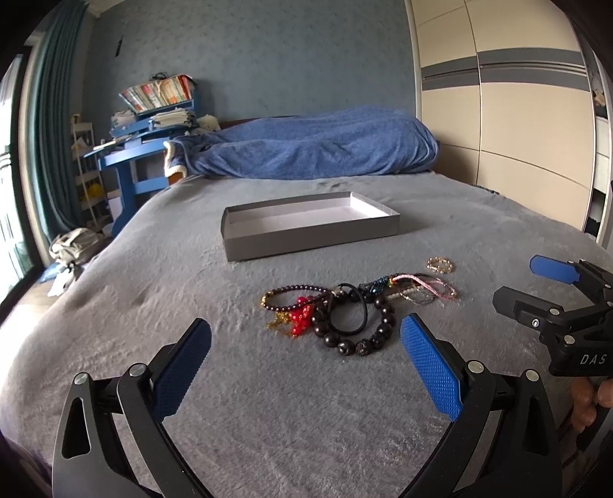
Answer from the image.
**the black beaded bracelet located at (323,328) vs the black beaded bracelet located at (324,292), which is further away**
The black beaded bracelet located at (324,292), it's more distant.

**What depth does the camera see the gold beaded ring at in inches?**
About 11.7 inches.

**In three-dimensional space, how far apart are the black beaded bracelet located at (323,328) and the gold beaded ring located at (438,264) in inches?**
That's roughly 8.0 inches.

